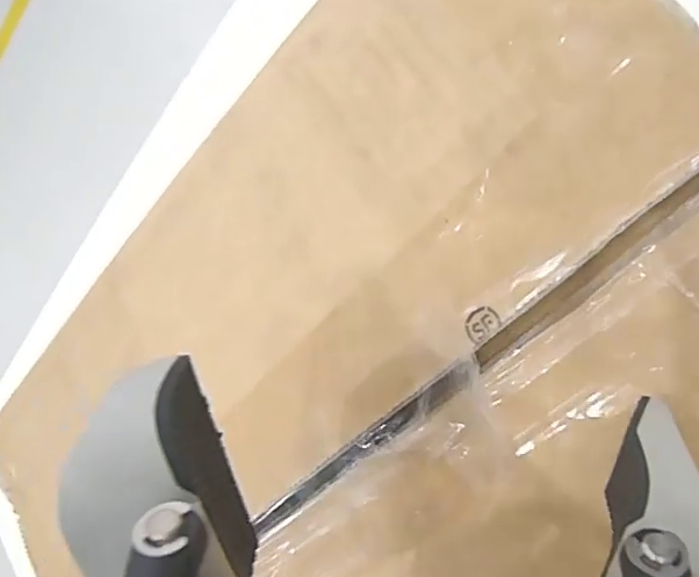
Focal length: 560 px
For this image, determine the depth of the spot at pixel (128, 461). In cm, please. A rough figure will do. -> 9 cm
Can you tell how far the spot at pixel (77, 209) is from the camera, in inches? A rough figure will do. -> 66 in
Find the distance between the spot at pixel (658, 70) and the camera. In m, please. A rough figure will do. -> 0.12 m
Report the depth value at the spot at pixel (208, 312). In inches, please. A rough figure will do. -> 7 in
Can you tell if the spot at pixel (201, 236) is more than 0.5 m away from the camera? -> No
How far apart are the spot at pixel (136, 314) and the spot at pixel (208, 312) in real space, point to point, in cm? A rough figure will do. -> 4 cm
